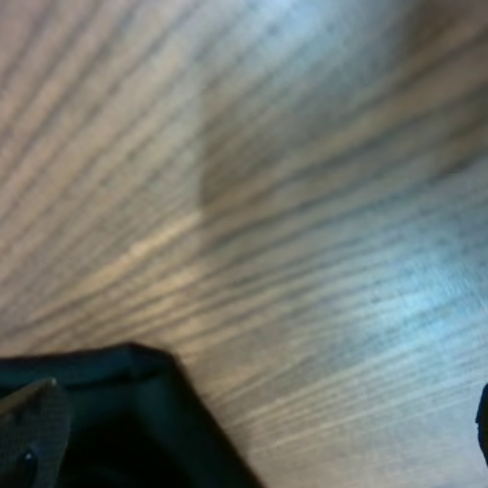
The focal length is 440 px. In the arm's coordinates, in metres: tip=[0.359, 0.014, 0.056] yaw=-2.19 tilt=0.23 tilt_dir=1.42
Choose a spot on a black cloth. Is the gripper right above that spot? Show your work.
Black cloth: pixel (148, 441)
Where the gripper would land: (312, 251)
Error right in the image ~ -0.078 m
Error up in the image ~ -0.122 m
Image right, in the arm's axes = (cos(yaw), sin(yaw)) = (cos(-2.19), sin(-2.19)) = (-0.580, -0.814)
Image up, in the arm's axes = (-sin(yaw), cos(yaw)) = (0.814, -0.580)
Move = error right * image right + error up * image up = -0.078 * (-0.580, -0.814) + (-0.122) * (0.814, -0.580) = (-0.054, 0.134) m
Target = tip + move = (0.359, 0.014) + (-0.054, 0.134) = (0.305, 0.148) m
Length of the move = sqrt((-0.054)**2 + 0.134**2) = 0.144 m
Lined up (within 0.02 m)? 0.144 >= 0.02, so no
